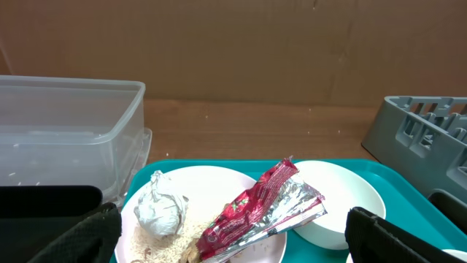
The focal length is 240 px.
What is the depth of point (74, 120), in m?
0.42
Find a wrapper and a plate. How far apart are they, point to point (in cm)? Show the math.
Wrapper: pixel (161, 207), depth ≈ 23.6 cm
Plate: pixel (211, 183), depth ≈ 33.1 cm
Gap in the image plane ≈ 4.1 cm
Depth gap = 33.1 − 23.6 = 9.5 cm
Distance = √(gap in the image plane² + depth gap²) = √(4.1² + 9.5²) = 10.3 cm
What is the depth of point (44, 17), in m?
0.49
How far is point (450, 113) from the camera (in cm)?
49.7
